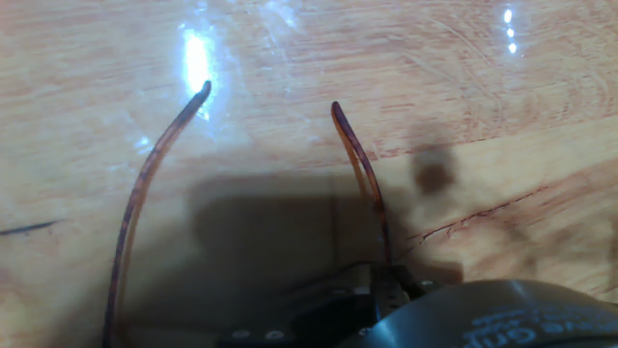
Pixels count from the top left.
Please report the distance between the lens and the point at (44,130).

around 0.193m

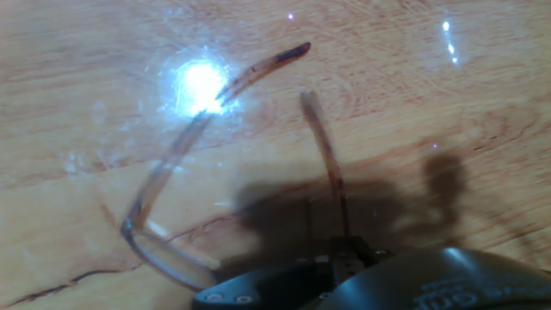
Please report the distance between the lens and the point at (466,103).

around 0.237m

